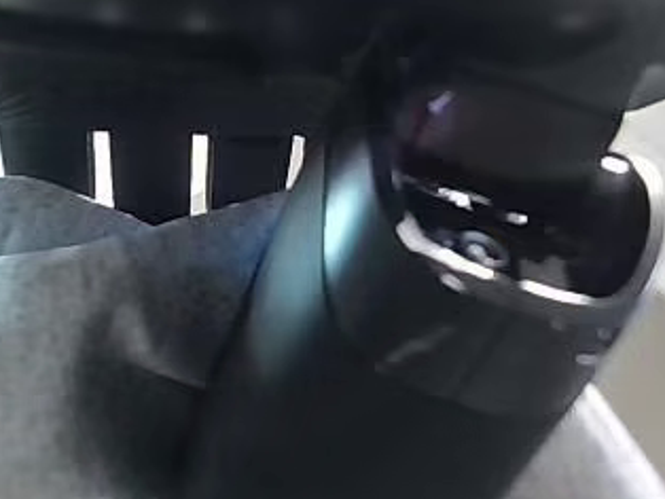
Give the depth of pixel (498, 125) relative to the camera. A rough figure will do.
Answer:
I'd say 66mm.
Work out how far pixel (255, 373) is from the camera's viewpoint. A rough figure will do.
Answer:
Its depth is about 68mm.
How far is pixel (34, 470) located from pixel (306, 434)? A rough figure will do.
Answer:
Close to 35mm.
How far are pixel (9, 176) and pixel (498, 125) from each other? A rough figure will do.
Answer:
I'd say 69mm.
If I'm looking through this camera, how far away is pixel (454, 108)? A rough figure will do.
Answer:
Estimated at 64mm.
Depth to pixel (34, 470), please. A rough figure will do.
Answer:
I'd estimate 74mm.
